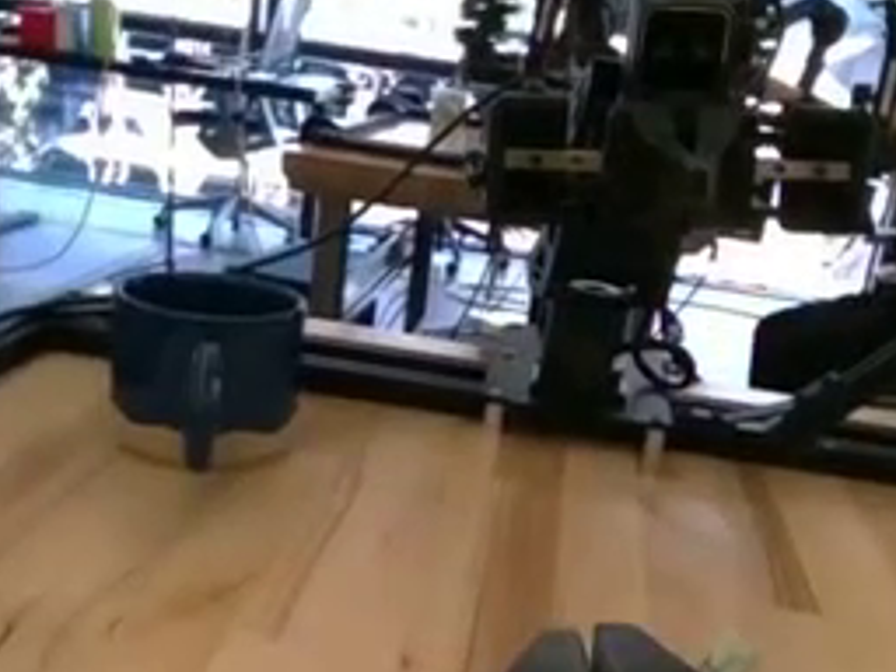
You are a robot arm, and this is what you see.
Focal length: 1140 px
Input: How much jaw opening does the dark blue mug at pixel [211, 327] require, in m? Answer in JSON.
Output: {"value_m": 0.099}
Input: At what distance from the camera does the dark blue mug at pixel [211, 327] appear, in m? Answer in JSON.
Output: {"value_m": 0.583}
